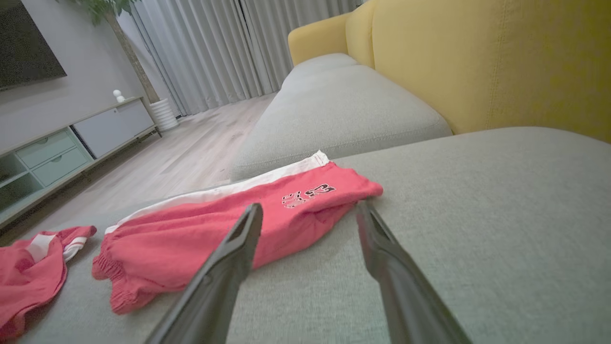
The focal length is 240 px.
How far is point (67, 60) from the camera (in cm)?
210.6
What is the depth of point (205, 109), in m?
3.57
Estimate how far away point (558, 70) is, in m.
0.39
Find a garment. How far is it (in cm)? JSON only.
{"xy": [160, 242], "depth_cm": 22.4}
